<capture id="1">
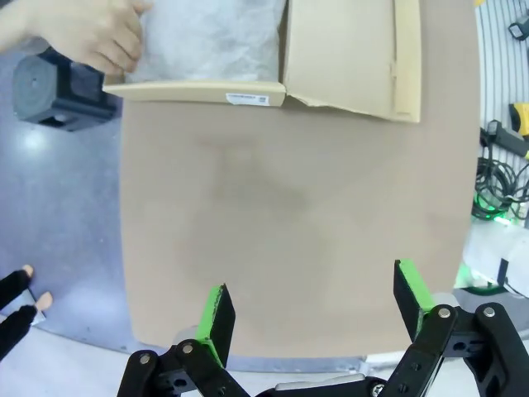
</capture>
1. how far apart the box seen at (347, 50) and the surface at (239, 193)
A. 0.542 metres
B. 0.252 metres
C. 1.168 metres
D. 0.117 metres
B.
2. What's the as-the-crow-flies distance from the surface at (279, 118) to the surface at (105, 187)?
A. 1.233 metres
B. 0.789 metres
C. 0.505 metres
A.
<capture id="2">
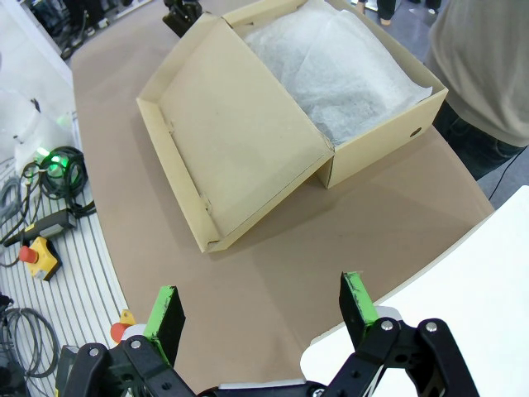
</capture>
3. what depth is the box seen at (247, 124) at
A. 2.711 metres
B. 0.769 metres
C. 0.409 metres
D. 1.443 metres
C.
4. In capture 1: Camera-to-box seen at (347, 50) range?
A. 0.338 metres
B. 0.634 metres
A.
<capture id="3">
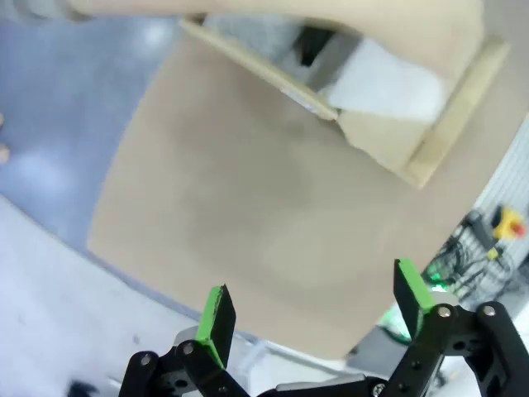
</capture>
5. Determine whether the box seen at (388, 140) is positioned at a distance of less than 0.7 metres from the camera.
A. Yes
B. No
A.
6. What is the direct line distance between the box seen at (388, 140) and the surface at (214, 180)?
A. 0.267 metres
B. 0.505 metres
A.
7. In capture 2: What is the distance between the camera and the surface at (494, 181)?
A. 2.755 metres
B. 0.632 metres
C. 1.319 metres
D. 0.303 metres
C.
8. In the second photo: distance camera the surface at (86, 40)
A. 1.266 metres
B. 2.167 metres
B.
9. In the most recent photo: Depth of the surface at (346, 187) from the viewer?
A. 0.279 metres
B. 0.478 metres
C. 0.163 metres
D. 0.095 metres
B.
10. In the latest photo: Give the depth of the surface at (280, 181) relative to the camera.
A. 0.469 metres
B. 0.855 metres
A.
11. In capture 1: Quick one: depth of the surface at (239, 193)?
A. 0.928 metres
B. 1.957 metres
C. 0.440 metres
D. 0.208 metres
C.
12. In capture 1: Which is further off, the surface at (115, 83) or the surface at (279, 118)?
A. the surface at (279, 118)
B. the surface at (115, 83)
A.
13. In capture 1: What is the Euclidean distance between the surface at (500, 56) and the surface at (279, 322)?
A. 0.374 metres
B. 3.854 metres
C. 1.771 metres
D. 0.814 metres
D.
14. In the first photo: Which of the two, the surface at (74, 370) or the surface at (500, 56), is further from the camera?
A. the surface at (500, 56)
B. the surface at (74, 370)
B.
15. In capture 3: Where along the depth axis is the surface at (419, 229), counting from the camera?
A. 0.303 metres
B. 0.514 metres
B.
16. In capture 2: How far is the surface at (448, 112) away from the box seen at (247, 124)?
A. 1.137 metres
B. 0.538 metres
B.
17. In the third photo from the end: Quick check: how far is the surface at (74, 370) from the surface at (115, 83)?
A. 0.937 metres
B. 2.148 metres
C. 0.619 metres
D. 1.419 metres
B.
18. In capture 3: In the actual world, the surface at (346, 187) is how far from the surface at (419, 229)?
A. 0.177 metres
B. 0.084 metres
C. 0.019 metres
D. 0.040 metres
A.
